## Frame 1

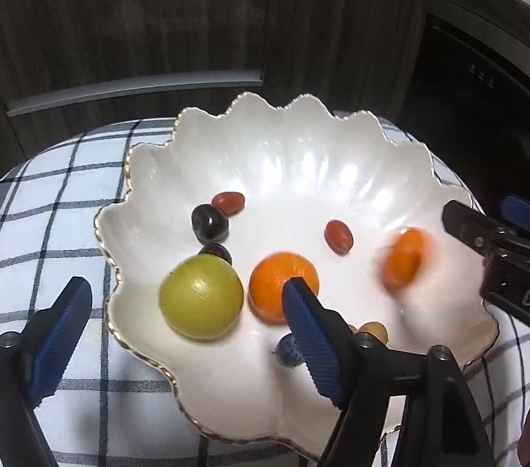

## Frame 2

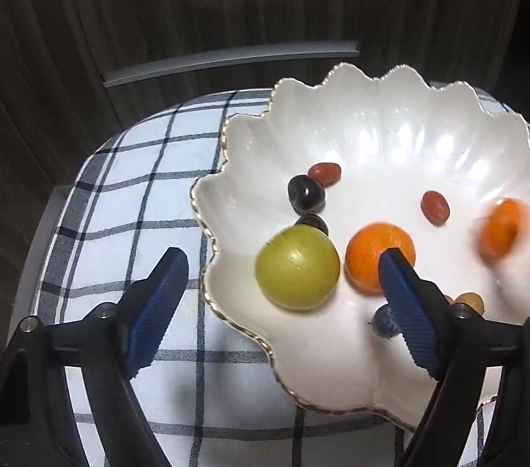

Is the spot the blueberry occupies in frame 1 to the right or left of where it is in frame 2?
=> Left.
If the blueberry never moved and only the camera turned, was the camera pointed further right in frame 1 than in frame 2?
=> Yes.
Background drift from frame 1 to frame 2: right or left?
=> Right.
